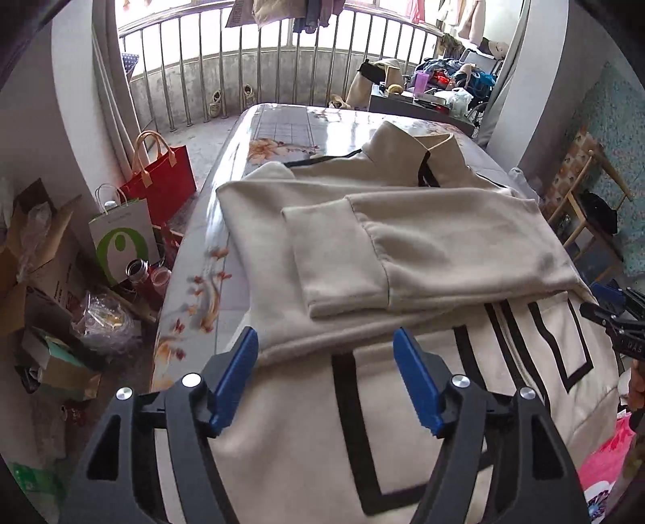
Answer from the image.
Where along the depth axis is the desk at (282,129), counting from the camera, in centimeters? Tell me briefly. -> The desk at (282,129) lies at roughly 39.7 cm from the camera.
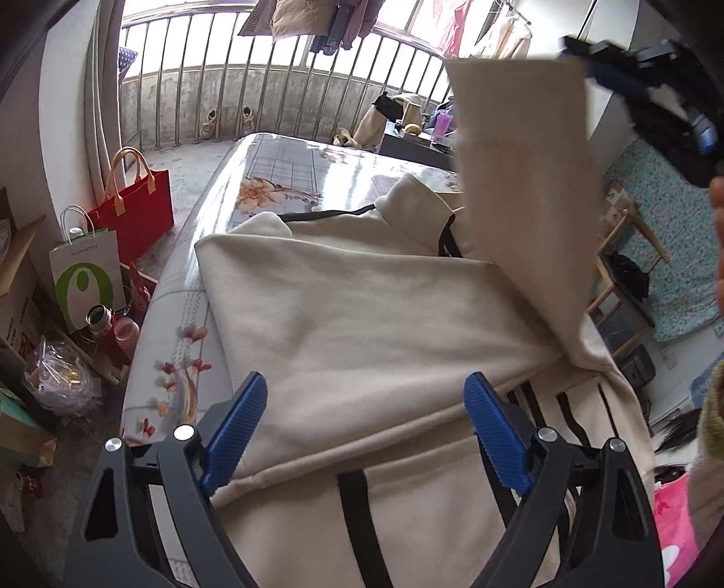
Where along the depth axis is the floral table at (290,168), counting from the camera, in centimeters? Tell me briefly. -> The floral table at (290,168) lies at roughly 38.5 cm from the camera.
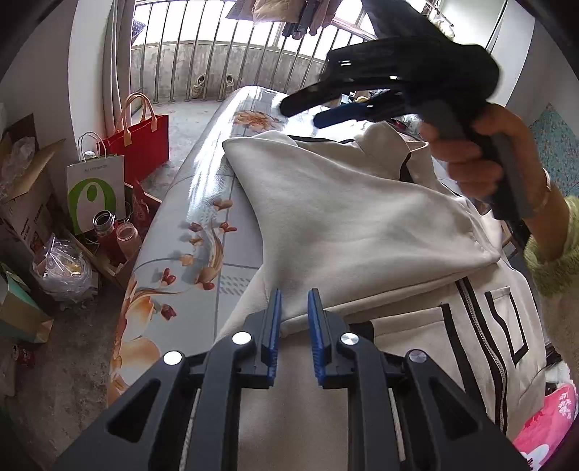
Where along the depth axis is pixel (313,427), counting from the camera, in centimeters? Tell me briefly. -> Pixel (313,427) lies at roughly 8.9 cm from the camera.
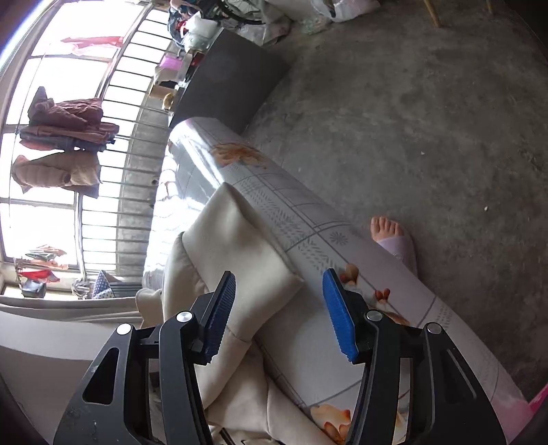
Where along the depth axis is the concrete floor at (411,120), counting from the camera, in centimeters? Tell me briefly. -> The concrete floor at (411,120) lies at roughly 46.9 cm from the camera.
